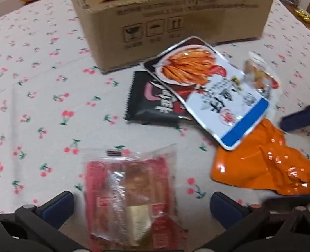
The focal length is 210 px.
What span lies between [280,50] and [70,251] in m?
0.36

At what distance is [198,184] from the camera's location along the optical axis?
0.508 ft

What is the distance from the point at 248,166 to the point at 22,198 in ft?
0.61

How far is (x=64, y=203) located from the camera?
115 mm

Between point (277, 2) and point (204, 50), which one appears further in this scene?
point (277, 2)

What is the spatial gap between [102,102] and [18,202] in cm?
12.0

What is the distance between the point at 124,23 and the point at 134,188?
0.14 m

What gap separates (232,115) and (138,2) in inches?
5.00

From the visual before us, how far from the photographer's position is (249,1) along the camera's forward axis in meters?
0.21

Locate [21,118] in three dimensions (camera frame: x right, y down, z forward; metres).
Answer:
(-0.136, -0.010, 0.183)

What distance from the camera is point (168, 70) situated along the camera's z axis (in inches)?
7.49

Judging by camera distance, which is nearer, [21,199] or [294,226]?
[294,226]

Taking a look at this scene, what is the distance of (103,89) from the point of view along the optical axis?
0.675 ft

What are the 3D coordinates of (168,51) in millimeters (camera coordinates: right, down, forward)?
(14, -77, 205)

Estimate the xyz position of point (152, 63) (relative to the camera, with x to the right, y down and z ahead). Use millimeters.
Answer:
(-2, -59, 195)

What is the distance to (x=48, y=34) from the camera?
0.27 meters

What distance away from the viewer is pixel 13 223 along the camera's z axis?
7.0 centimetres

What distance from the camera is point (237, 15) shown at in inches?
8.83

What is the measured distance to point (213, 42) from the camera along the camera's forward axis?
9.82 inches

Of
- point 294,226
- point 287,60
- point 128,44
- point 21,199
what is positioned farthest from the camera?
point 287,60

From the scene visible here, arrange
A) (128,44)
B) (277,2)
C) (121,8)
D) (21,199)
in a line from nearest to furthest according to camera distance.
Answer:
1. (21,199)
2. (121,8)
3. (128,44)
4. (277,2)

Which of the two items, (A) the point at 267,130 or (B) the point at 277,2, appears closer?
(A) the point at 267,130

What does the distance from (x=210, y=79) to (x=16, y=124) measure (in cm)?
19.4
